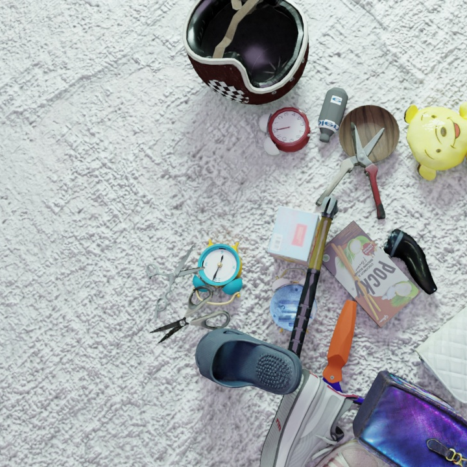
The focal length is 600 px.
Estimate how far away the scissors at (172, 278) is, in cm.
116.9
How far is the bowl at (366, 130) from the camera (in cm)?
118.6
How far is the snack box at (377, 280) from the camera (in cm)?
114.4
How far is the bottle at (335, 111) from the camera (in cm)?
119.4
